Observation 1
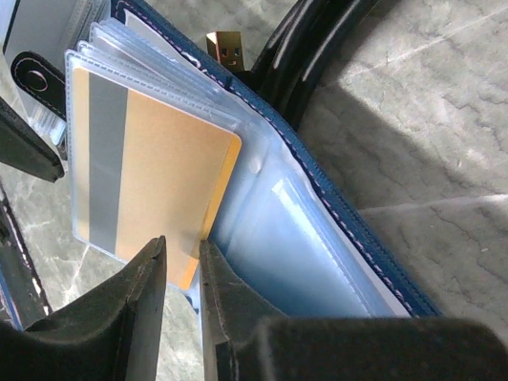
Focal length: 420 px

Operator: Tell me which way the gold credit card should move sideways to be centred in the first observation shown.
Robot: right
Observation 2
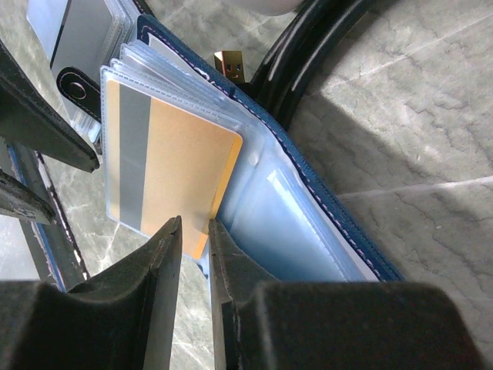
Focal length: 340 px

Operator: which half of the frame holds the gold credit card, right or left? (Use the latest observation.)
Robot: left
